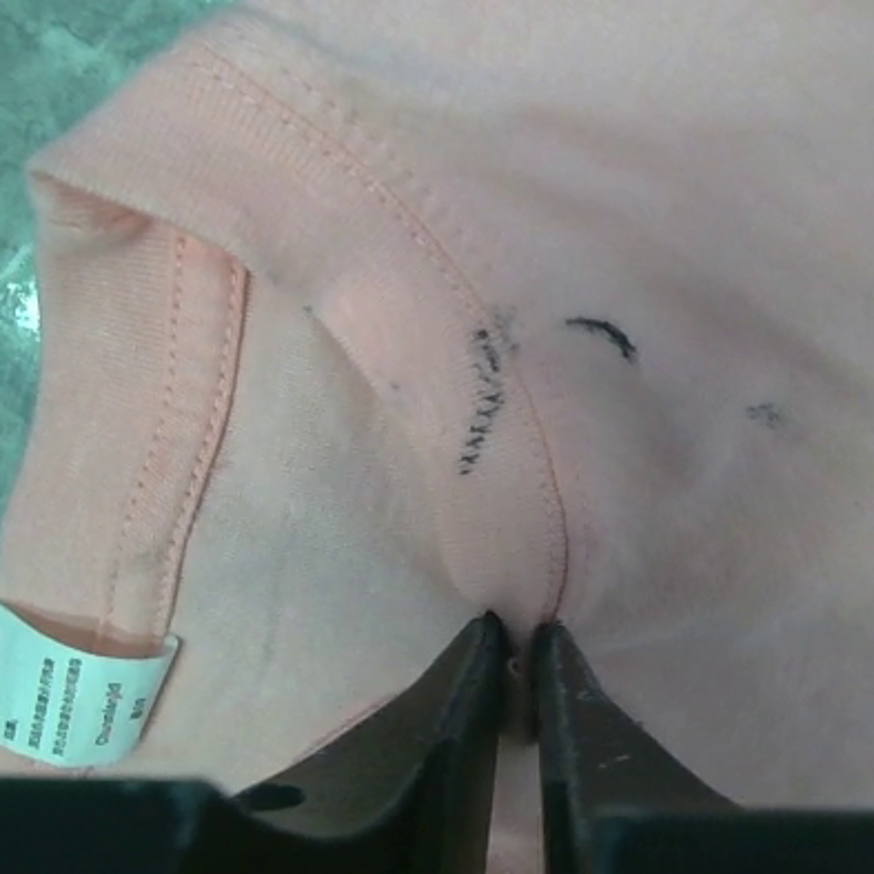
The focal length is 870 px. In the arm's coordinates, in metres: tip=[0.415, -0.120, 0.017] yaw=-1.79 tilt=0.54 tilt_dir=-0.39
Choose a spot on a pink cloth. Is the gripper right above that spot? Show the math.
Pink cloth: at (801, 349)
Spot straight below the gripper: (519, 641)
Gap right in the picture ~ 0.043 m
Gap up in the picture ~ 0.050 m
Picture right, in the arm's axes = (cos(yaw), sin(yaw)) = (cos(-1.79), sin(-1.79)) = (-0.217, -0.976)
Picture up, in the arm's axes = (-sin(yaw), cos(yaw)) = (0.976, -0.217)
Move = gap right * picture right + gap up * picture up = 0.043 * (-0.217, -0.976) + 0.050 * (0.976, -0.217) = (0.039, -0.053) m
New position = tip + move = (0.415, -0.120) + (0.039, -0.053) = (0.454, -0.173) m
Length of the move = sqrt(0.039**2 + (-0.053)**2) = 0.066 m
Lined up (within 0.02 m)? 0.066 >= 0.02, so no
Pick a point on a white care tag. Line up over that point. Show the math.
White care tag: at (65, 708)
Spot straight below the gripper: (519, 641)
Gap right in the picture ~ -0.075 m
Gap up in the picture ~ -0.009 m
Picture right, in the arm's axes = (cos(yaw), sin(yaw)) = (cos(-1.79), sin(-1.79)) = (-0.217, -0.976)
Picture up, in the arm's axes = (-sin(yaw), cos(yaw)) = (0.976, -0.217)
Move = gap right * picture right + gap up * picture up = -0.075 * (-0.217, -0.976) + (-0.009) * (0.976, -0.217) = (0.007, 0.075) m
New position = tip + move = (0.415, -0.120) + (0.007, 0.075) = (0.422, -0.045) m
Length of the move = sqrt(0.007**2 + 0.075**2) = 0.075 m
Lined up already (within 0.02 m)? 0.075 >= 0.02, so no
